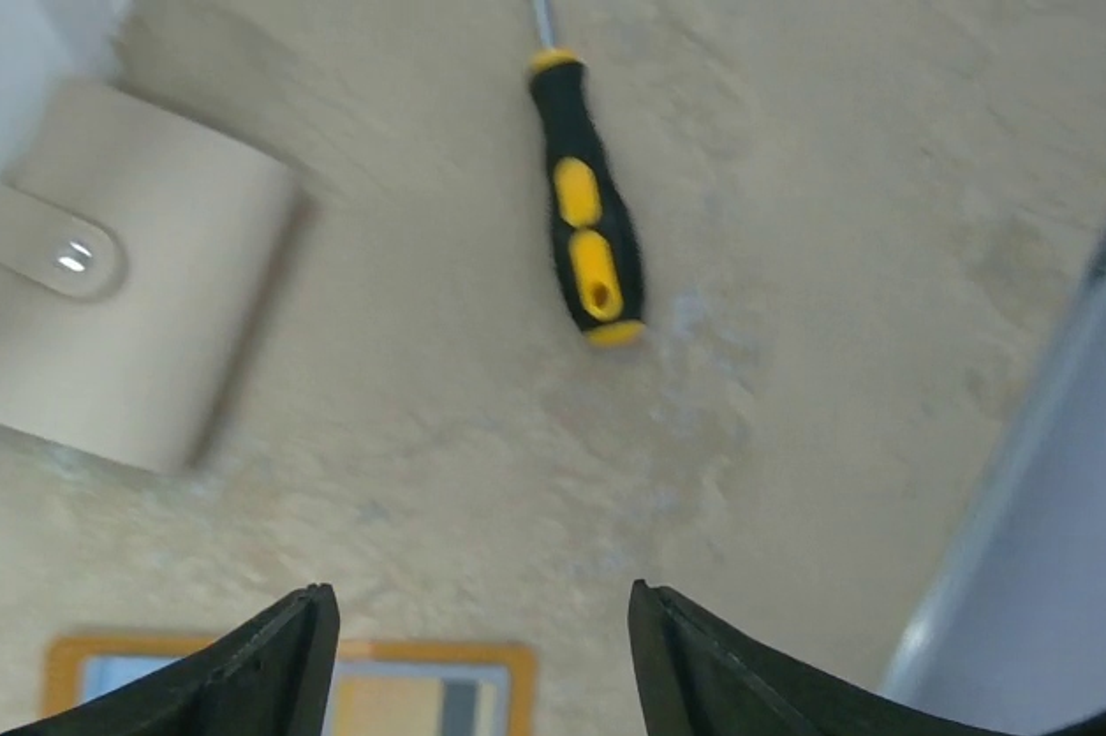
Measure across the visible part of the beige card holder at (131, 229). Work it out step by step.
True size ≈ 10.5 cm
Edge pixels: (44, 438), (174, 114)
Size in pixels = √((174 − 44)² + (438 − 114)²) = 349 px
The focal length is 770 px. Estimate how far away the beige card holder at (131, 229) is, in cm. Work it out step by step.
Depth = focal length × true size ÷ size in pixels = 770 × 10.5 ÷ 349 = 23.2 cm
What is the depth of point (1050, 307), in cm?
33.7
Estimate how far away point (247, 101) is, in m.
0.257
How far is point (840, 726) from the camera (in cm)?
7.1
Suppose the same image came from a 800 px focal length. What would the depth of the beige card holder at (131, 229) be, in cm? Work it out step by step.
Depth = focal length × true size ÷ size in pixels = 800 × 10.5 ÷ 349 = 24.1 cm
